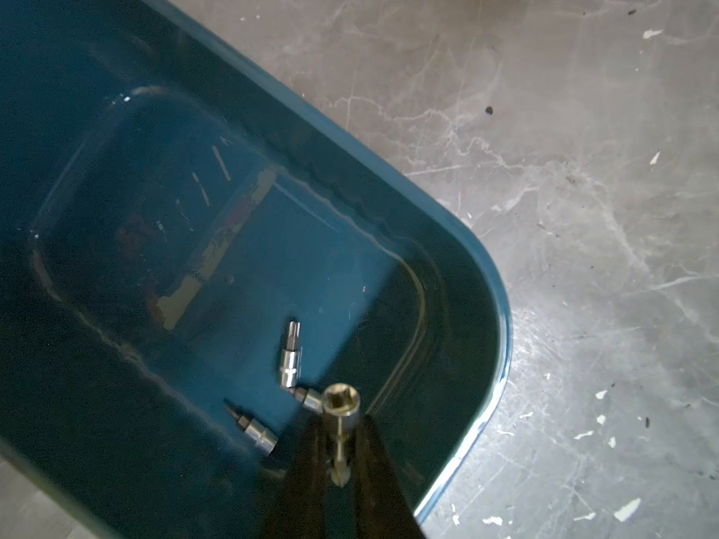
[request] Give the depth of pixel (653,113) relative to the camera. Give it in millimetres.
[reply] 188 millimetres
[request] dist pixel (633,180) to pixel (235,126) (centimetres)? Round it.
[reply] 23 centimetres
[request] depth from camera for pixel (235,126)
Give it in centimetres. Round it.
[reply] 17 centimetres
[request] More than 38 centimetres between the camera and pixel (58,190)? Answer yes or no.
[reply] No
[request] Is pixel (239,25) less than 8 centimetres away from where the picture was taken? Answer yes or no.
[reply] No
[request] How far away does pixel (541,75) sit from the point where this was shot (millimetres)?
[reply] 184 millimetres
